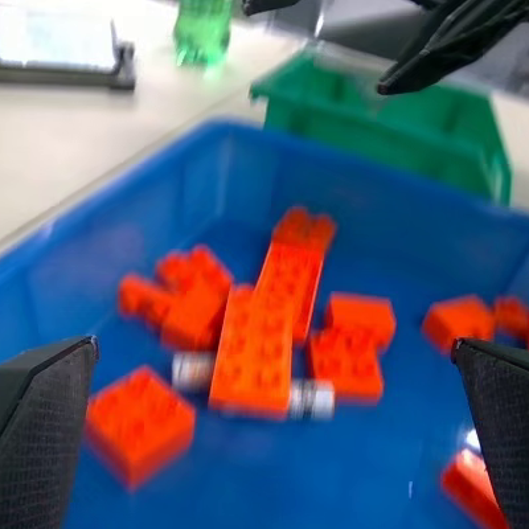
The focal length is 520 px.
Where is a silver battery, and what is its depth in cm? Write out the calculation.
Location: (312, 397)
Edge pixels: (311, 380), (311, 419)
Apparent span = 419 - 380 = 39 px
Physical span: about 1.7 cm
Distance from the camera = focal length * physical span / apparent span = 520 * 1.7 / 39 = 22.7 cm
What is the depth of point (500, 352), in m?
0.089
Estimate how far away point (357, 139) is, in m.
0.306
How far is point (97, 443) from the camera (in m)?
0.195
